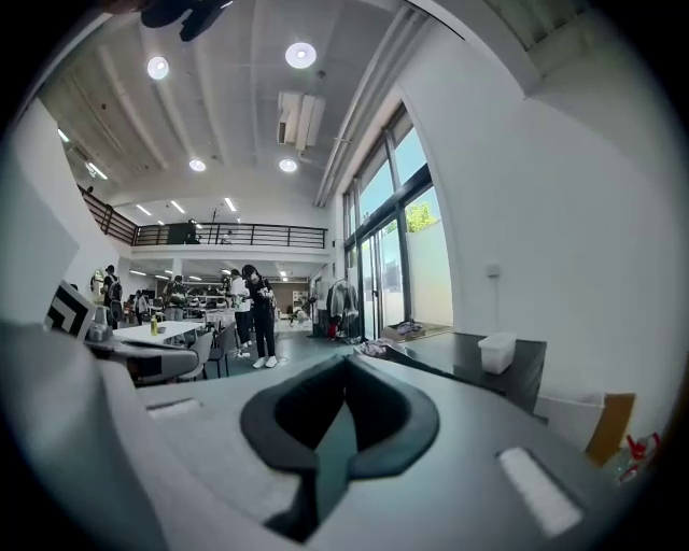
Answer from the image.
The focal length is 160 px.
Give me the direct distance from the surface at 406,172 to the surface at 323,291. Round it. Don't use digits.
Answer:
four hundred forty-three centimetres
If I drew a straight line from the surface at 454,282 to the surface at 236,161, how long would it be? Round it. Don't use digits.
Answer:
seven hundred forty-six centimetres
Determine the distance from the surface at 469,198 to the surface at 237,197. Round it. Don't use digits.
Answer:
seven hundred eighteen centimetres
